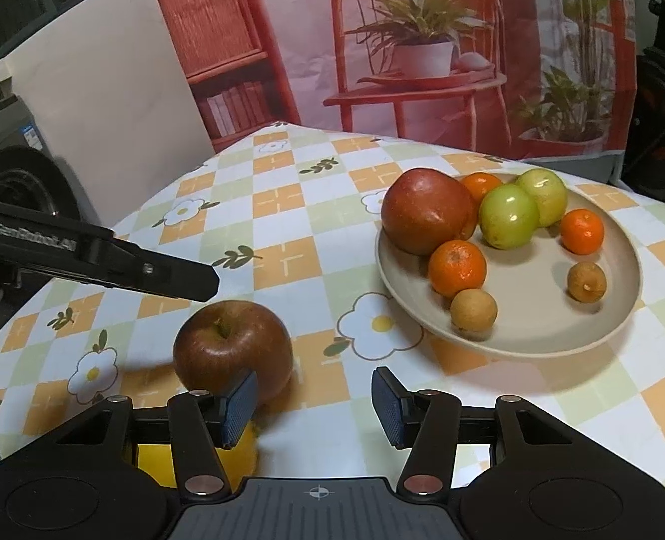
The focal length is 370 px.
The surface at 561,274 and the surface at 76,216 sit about 129.6 centimetres from each other.
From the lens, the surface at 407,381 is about 20.3 centimetres away.
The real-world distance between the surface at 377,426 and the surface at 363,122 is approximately 77.3 centimetres.
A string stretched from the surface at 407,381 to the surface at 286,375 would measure 7.3 centimetres.
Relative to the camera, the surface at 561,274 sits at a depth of 22.9 centimetres.
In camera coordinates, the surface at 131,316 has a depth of 29.4 centimetres.
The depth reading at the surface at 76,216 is 101.7 centimetres.
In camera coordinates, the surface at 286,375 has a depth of 17.2 centimetres.
